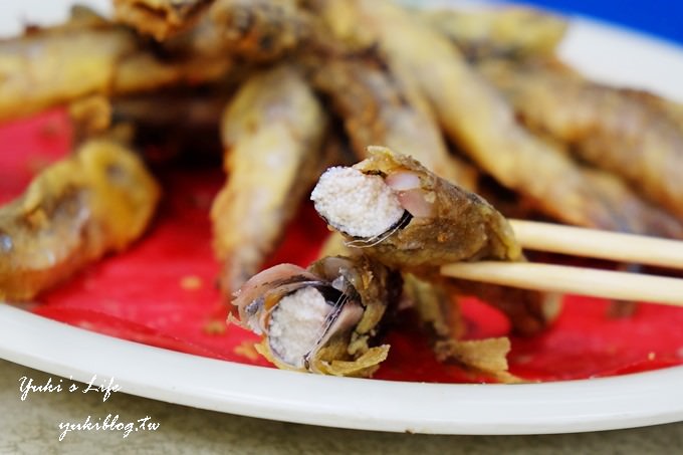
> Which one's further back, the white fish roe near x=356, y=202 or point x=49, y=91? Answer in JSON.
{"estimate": "point x=49, y=91"}
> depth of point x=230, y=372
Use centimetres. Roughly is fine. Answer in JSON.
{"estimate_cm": 24}
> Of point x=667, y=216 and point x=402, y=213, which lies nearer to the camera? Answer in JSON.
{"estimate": "point x=402, y=213"}
